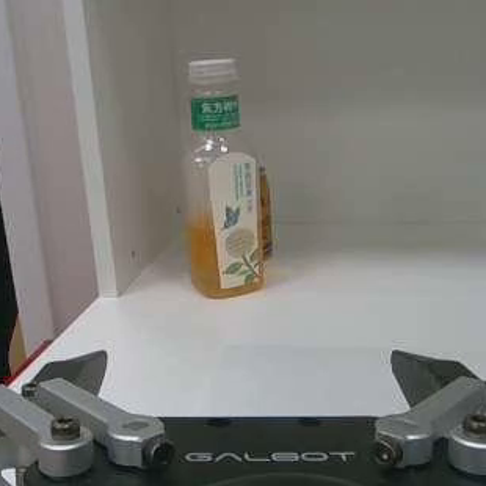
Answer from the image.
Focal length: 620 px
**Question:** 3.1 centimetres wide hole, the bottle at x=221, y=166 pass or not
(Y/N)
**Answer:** N

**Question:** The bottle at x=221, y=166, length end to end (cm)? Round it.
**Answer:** 20

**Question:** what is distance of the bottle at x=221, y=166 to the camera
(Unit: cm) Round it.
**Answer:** 51

